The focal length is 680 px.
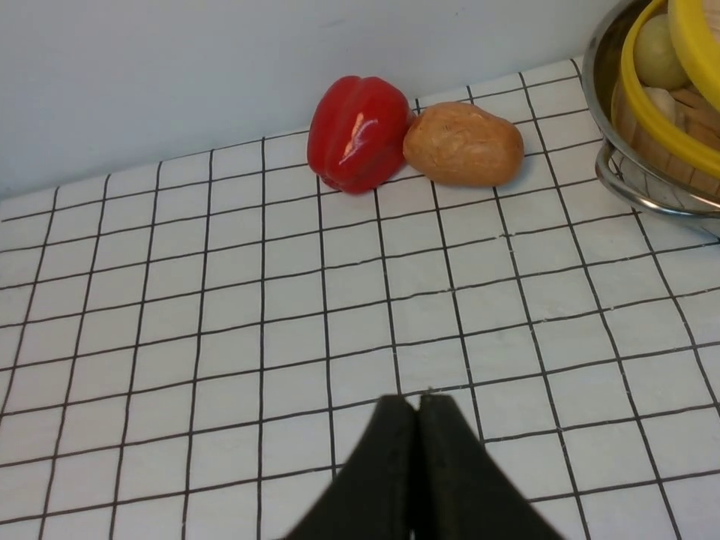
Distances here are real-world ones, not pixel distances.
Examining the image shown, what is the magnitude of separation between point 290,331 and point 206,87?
22.9cm

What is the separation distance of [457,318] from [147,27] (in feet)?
1.052

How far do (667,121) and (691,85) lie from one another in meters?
0.050

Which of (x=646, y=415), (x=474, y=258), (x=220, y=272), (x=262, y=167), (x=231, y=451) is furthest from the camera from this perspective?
(x=262, y=167)

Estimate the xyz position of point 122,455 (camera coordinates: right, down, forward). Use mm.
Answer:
(-156, 122, 457)

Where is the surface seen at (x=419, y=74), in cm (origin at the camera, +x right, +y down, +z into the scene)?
(5.2, -17.0, 58.9)

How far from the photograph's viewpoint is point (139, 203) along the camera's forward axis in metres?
0.594

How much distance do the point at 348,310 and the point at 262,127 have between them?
216 mm

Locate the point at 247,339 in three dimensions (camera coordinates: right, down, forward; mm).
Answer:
(-80, 50, 489)

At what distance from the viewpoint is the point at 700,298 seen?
1.414 feet

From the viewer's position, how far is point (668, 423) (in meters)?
0.390

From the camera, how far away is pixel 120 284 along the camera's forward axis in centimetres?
54.5

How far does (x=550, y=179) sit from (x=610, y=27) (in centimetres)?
11.8

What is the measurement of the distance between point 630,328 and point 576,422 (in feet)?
0.246

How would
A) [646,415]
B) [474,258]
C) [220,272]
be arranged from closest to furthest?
[646,415] → [474,258] → [220,272]

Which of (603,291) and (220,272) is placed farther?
(220,272)

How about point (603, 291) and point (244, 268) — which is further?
point (244, 268)

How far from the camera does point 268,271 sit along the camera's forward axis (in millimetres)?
521

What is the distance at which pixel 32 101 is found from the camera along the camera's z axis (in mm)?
567

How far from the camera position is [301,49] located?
558 mm

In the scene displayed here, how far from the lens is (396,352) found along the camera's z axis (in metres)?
0.456

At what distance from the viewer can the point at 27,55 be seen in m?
0.534

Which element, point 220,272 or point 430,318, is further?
point 220,272
